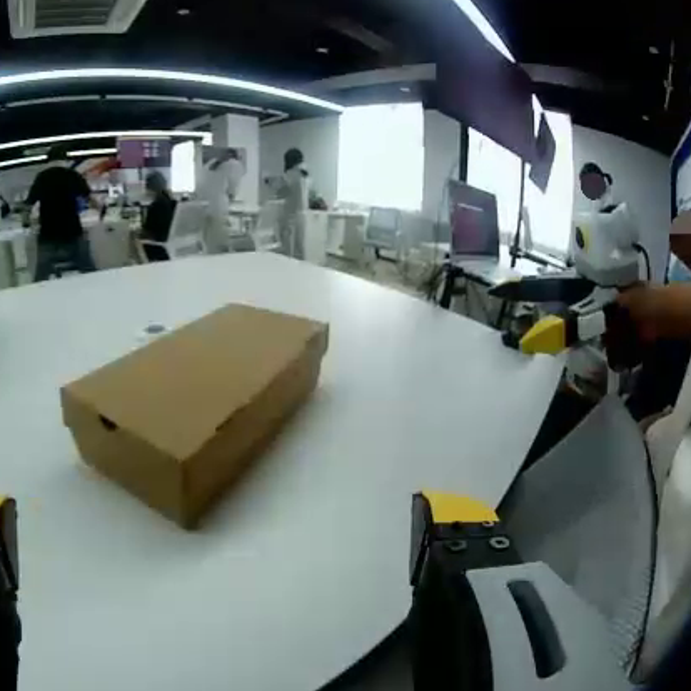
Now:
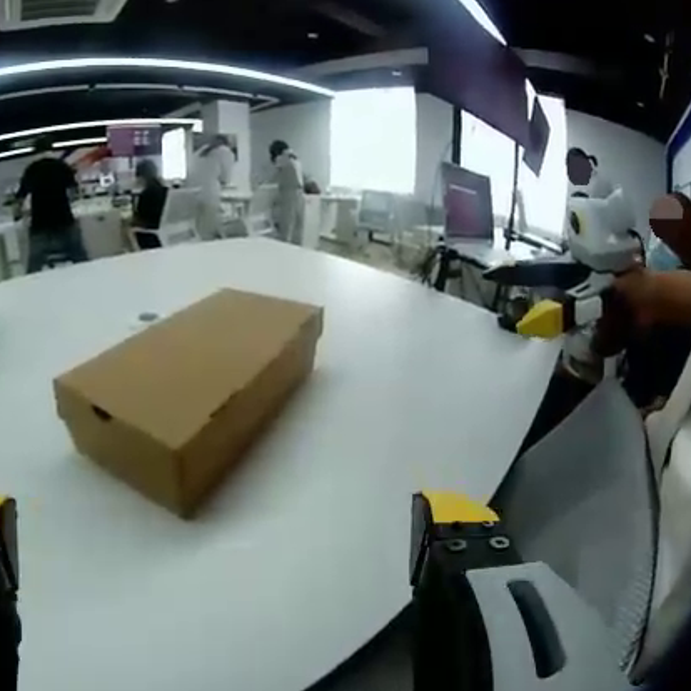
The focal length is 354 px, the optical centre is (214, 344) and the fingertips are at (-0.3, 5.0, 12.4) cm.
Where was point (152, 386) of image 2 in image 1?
[158, 399]
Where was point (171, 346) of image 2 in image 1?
[177, 358]
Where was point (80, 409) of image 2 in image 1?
[87, 418]
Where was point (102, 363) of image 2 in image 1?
[109, 373]
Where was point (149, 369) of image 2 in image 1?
[155, 382]
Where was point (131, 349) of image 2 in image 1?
[137, 361]
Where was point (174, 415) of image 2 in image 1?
[180, 427]
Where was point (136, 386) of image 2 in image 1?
[142, 396]
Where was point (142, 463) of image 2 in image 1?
[147, 473]
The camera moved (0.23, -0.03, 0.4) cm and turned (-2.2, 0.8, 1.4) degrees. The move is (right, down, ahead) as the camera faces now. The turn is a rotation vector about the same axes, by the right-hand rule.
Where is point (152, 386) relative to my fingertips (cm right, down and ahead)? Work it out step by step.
Same point in image 1: (158, 399)
Lens distortion: small
Without the rotation = (158, 399) rotated by (2.2, -0.8, -1.4) degrees = (154, 387)
Disparity in x = 154 - 152 = 2 px, too small to triangulate
Estimated depth ≈ 29.7 cm
Right of the camera = (x - centre x) × depth / focal length = (152 - 214) × 29.7 / 354 = -5.2 cm
Down from the camera = (y - centre y) × depth / focal length = (386 - 344) × 29.7 / 354 = 3.5 cm
Offset = (right, down, depth) - fingertips = (-5.2, 3.5, 29.7) - (-0.3, 5.0, 12.4) = (-4.9, -1.5, 17.3) cm
Between the fingers? no
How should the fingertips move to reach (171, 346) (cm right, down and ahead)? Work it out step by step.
Same point in image 1: (177, 358)
Lens distortion: small
Without the rotation = (177, 358) rotated by (2.2, -0.8, -1.4) degrees = (172, 345)
Disparity in x = 172 - 171 = 1 px, too small to triangulate
Estimated depth ≈ 36.1 cm
Right of the camera = (x - centre x) × depth / focal length = (171 - 214) × 36.1 / 354 = -4.4 cm
Down from the camera = (y - centre y) × depth / focal length = (346 - 344) × 36.1 / 354 = 0.2 cm
Offset = (right, down, depth) - fingertips = (-4.4, 0.2, 36.1) - (-0.3, 5.0, 12.4) = (-4.1, -4.8, 23.7) cm
Between the fingers? no
